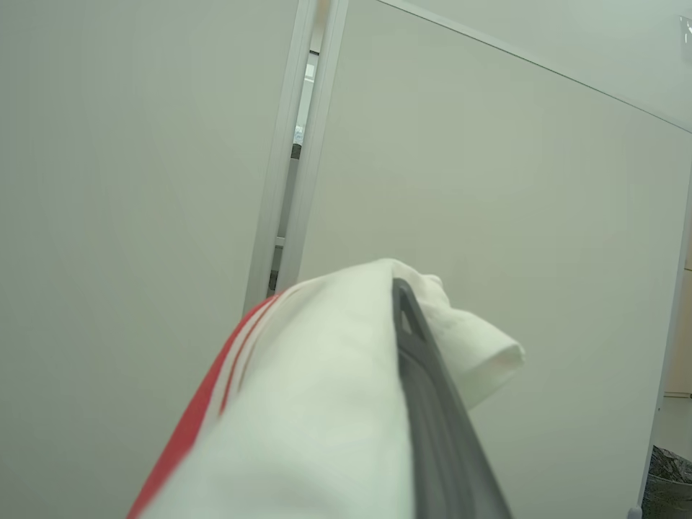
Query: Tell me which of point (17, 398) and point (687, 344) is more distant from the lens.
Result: point (687, 344)
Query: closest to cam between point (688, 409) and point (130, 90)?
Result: point (130, 90)
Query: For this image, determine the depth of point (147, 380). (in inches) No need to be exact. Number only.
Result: 24
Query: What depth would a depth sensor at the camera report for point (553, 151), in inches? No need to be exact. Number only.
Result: 30
